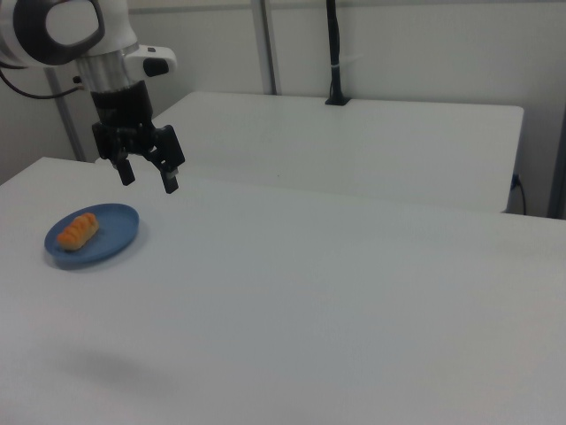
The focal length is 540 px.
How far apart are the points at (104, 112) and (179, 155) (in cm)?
11.6
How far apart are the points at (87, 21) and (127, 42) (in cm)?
7.7
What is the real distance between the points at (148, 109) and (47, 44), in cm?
17.9
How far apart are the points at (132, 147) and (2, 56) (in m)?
0.21
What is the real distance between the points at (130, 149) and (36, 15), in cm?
24.5
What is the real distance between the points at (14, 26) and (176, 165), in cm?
26.9
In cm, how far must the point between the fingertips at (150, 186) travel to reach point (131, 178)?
4.4
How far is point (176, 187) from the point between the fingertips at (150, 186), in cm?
5.6
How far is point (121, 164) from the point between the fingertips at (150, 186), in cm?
5.7
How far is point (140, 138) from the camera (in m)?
0.77
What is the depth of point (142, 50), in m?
0.72
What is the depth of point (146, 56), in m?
0.71
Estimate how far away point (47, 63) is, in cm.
61.8
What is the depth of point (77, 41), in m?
0.62
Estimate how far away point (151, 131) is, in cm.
75.7
